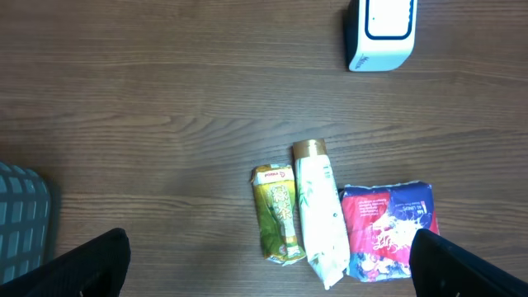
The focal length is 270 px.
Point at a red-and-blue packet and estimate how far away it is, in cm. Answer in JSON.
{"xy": [388, 210], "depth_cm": 36.1}
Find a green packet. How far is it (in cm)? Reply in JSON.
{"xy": [272, 180], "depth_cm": 37.1}
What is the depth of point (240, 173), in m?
0.41
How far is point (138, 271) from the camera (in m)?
0.38
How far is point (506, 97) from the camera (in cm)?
46.9
